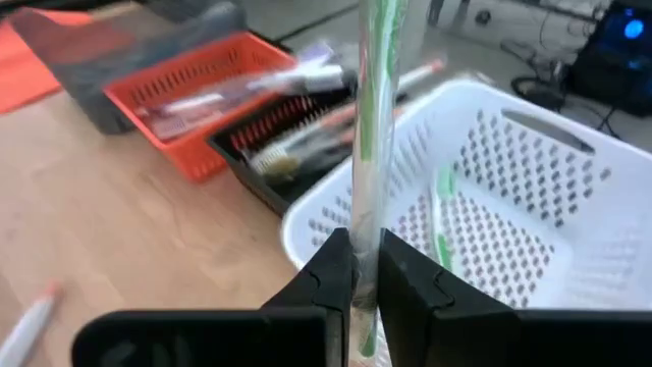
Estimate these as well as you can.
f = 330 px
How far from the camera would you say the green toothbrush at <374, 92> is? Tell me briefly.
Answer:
Estimated at 87 mm.
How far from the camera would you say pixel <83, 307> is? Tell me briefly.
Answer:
Estimated at 218 mm.
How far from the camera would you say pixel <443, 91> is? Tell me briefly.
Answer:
Estimated at 237 mm.
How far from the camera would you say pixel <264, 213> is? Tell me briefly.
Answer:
Estimated at 272 mm.
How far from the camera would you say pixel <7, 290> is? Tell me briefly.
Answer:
Estimated at 225 mm.
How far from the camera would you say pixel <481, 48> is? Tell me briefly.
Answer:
Estimated at 2248 mm.
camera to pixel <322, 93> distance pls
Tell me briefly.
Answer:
307 mm from the camera.
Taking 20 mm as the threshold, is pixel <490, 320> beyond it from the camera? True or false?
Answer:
True.
